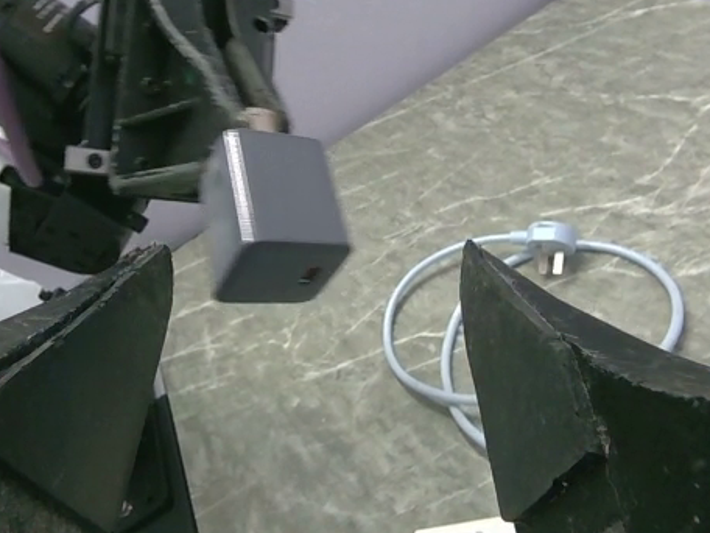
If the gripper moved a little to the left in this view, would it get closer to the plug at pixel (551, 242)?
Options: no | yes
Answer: no
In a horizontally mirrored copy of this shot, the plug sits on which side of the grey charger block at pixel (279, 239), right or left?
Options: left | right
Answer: left
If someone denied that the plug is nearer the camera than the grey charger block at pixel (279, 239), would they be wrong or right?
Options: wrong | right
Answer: right
